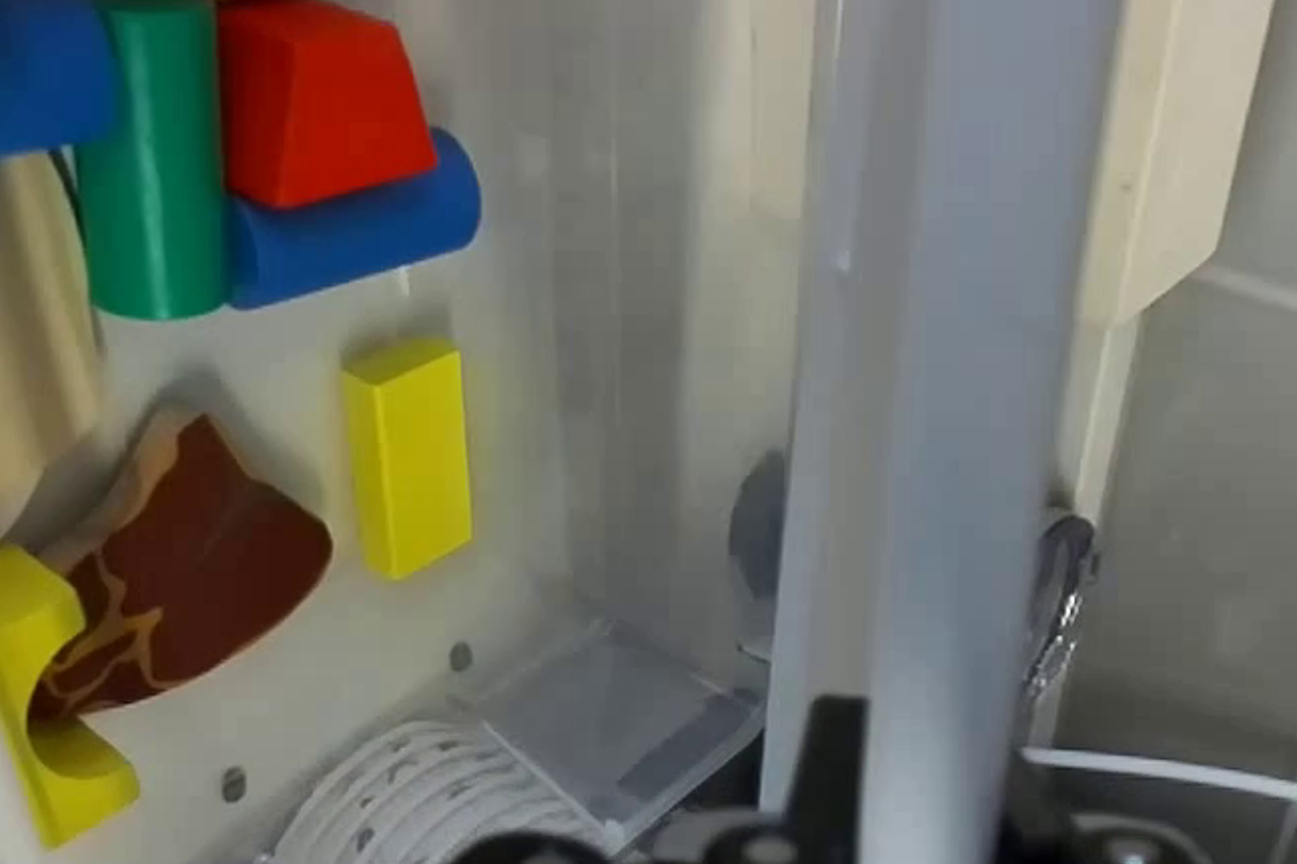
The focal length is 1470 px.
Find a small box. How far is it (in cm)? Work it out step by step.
Position in the image: (405, 381)
Edge pixels: (397, 344), (424, 567)
Size in pixels = sqrt((424 - 397)^2 + (567 - 344)^2) = 225 px
True size ≈ 6.1 cm
Depth = focal length * true size / size in pixels = 1470 * 6.1 / 225 = 39.9 cm
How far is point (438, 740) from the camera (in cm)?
45.9
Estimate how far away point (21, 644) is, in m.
0.305
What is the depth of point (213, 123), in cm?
29.6
